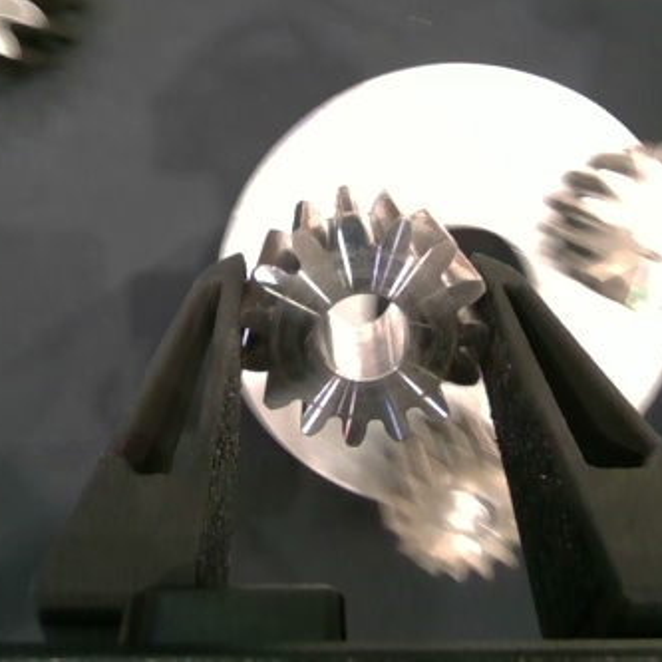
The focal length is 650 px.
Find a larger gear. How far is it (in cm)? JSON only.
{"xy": [364, 283], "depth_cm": 10.6}
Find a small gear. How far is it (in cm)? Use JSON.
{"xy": [653, 213], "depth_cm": 17.2}
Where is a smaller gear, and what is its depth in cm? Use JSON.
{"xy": [444, 501], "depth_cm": 18.4}
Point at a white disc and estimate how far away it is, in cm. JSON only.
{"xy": [462, 136], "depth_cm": 18.7}
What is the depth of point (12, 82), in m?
0.187
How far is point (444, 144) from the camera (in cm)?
18.8
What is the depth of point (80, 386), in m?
0.213
